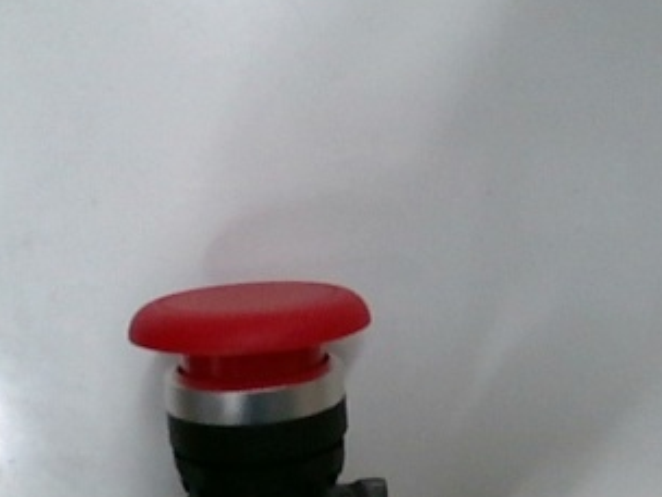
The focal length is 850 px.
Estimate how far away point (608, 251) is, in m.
0.18
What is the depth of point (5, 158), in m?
0.17
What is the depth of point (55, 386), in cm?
18.1
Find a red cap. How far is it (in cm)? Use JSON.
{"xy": [249, 334], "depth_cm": 14.0}
